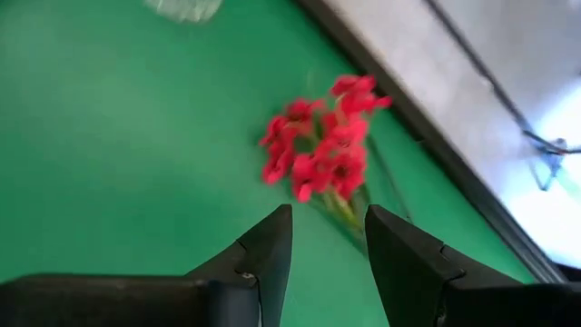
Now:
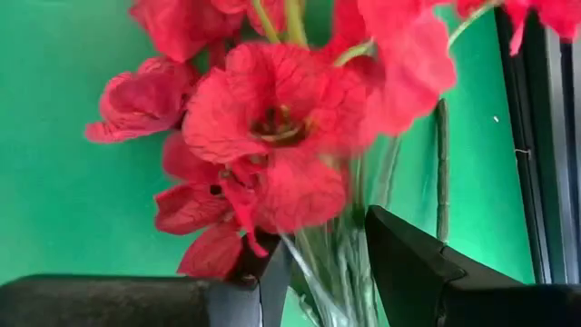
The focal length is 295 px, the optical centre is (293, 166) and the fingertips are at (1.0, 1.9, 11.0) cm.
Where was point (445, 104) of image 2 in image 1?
[375, 142]
